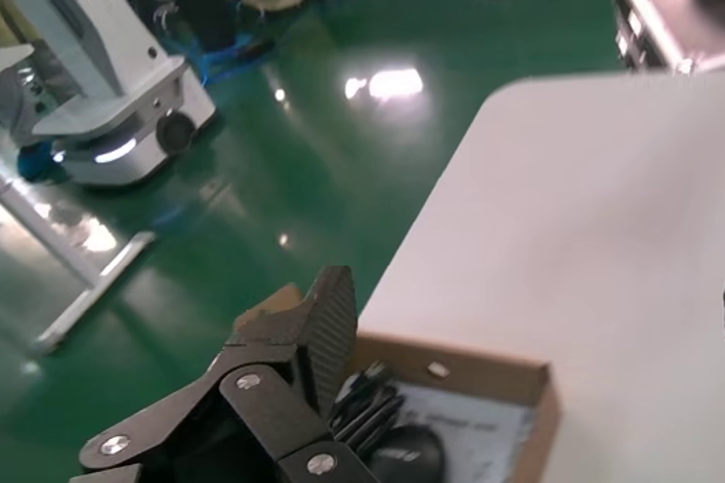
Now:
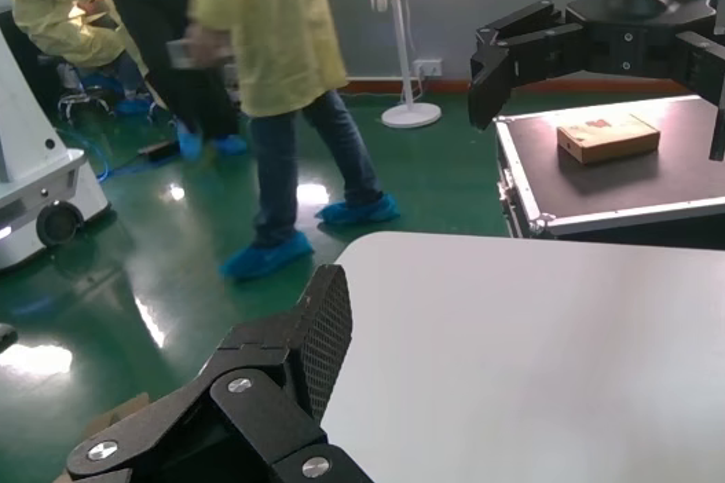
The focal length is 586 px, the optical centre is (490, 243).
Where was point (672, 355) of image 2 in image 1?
out of view
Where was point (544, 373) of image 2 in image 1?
out of view
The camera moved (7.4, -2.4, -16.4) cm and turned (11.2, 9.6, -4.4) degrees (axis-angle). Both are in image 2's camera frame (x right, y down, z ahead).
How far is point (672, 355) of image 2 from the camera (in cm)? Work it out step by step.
In image 1: out of view, so can't triangulate
Depth ≈ 50.5 cm
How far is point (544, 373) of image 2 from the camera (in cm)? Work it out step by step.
In image 1: out of view, so can't triangulate
Depth ≈ 49.9 cm
